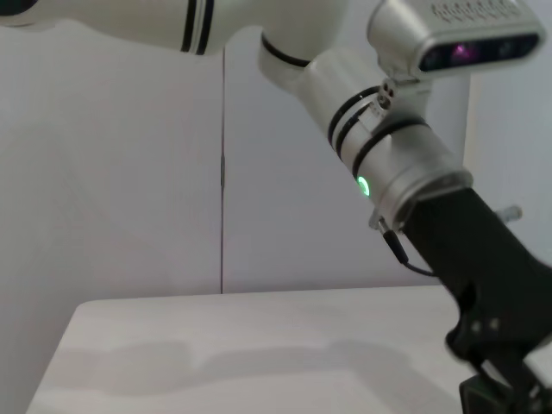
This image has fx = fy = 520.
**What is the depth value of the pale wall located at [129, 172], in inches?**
~27.0 in.

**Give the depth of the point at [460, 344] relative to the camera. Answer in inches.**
~11.9 in.

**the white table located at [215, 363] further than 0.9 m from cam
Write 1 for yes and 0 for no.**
0

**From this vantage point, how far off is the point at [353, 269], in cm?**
~79.4 cm.

